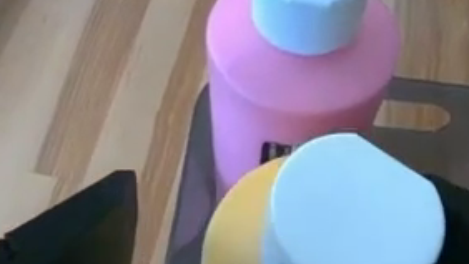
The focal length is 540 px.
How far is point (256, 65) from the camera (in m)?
0.129
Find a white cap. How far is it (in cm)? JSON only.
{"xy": [355, 228], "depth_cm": 8.1}
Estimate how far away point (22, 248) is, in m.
0.073
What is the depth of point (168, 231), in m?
0.256
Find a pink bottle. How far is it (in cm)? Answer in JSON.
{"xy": [303, 27], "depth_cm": 11.8}
